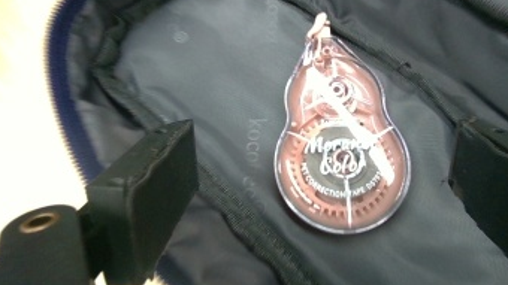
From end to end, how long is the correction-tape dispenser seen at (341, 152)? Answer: It's about 3.1 in long.
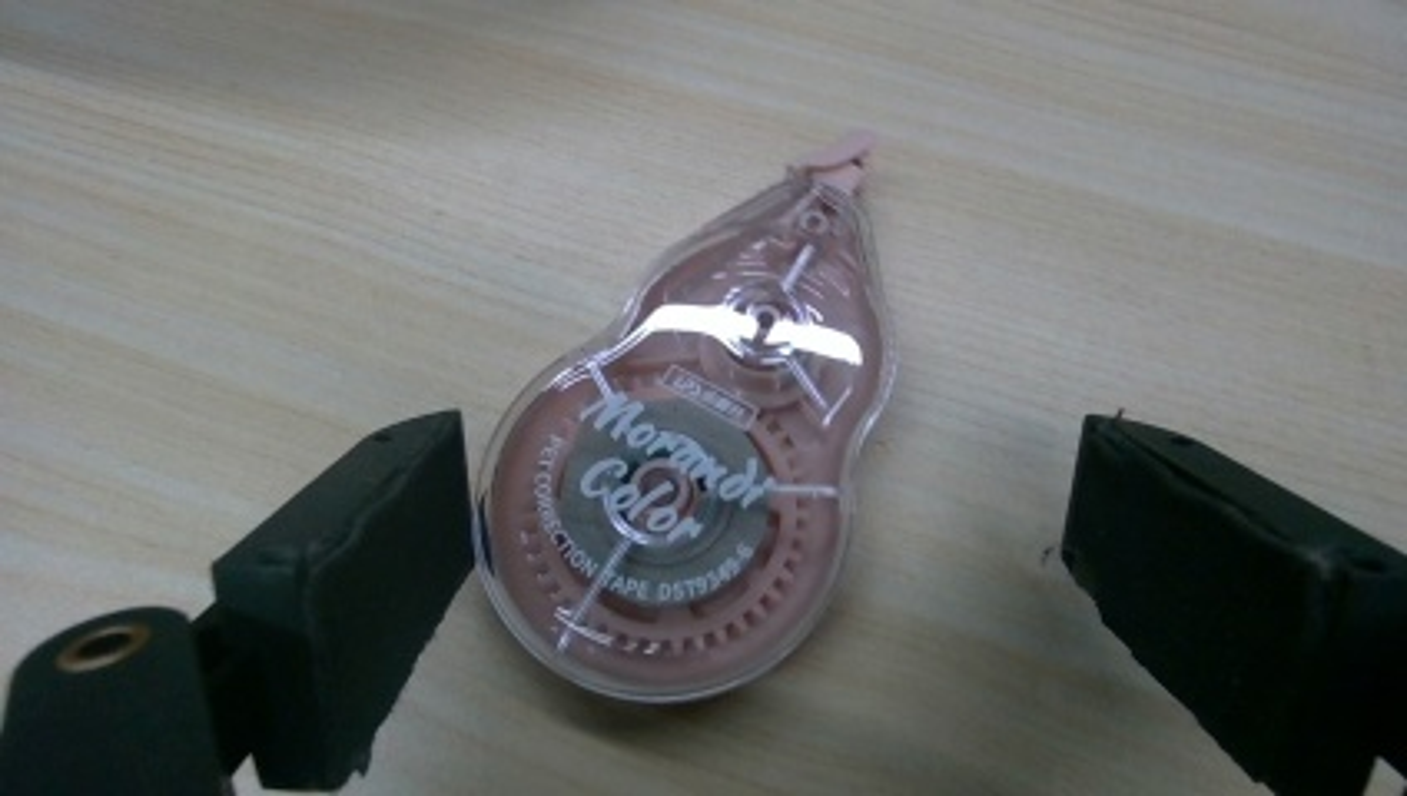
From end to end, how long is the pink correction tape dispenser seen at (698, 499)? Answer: It's about 2.7 in long.
